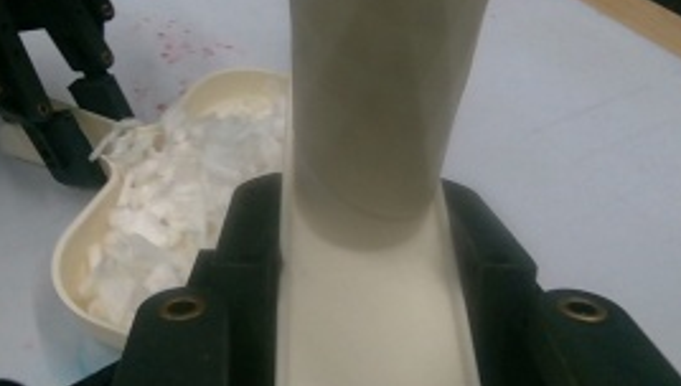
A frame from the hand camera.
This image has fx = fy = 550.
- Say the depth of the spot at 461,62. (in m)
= 0.079
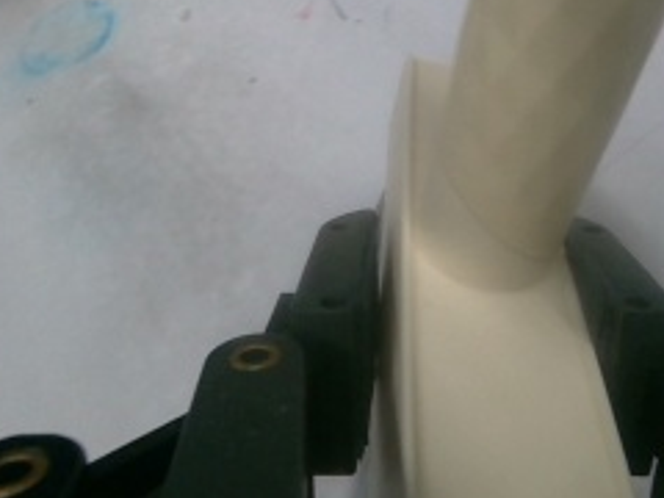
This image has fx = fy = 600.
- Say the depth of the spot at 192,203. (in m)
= 0.230
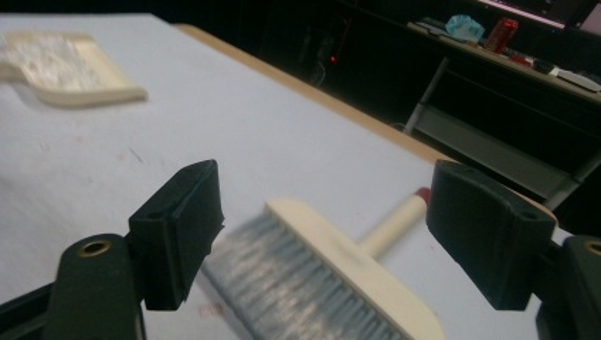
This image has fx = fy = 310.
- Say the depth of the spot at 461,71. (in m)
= 1.475
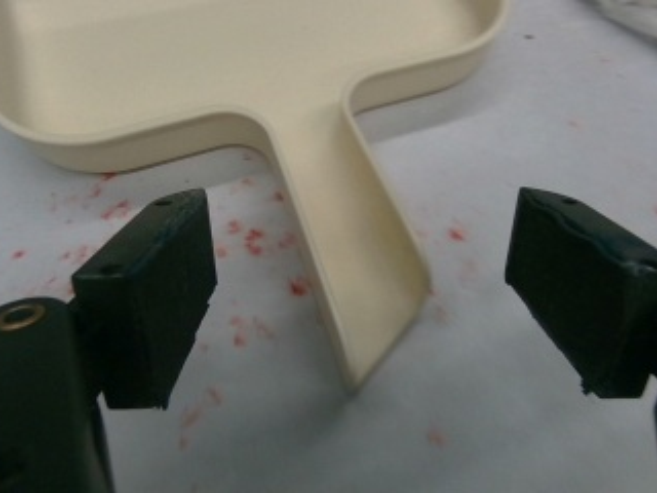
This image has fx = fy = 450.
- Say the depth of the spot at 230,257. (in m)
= 0.132
